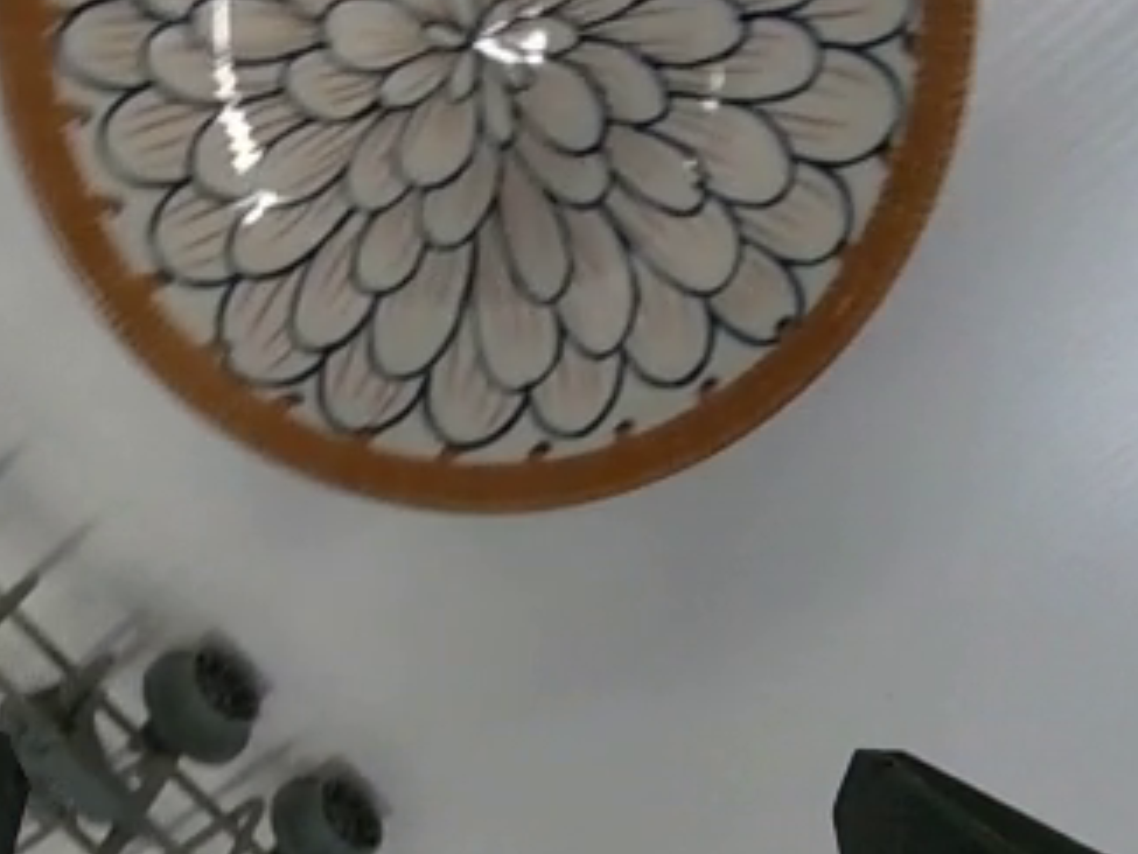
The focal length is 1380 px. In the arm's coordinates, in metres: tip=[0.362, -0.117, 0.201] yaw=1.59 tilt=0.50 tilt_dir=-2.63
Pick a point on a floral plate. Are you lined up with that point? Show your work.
Floral plate: at (481, 78)
Spot straight below the gripper: (630, 329)
Offset right in the image ≈ -0.037 m
Offset up in the image ≈ 0.055 m
Image right, in the arm's axes = (cos(yaw), sin(yaw)) = (cos(1.59), sin(1.59)) = (-0.019, 1.000)
Image up, in the arm's axes = (-sin(yaw), cos(yaw)) = (-1.000, -0.019)
Move = offset right * image right + offset up * image up = -0.037 * (-0.019, 1.000) + 0.055 * (-1.000, -0.019) = (-0.054, -0.038) m
New position = tip + move = (0.362, -0.117) + (-0.054, -0.038) = (0.308, -0.155) m
Distance to move = sqrt((-0.054)^2 + (-0.038)^2) = 0.066 m
Lined up (within 0.02 m)? 0.066 >= 0.02, so no
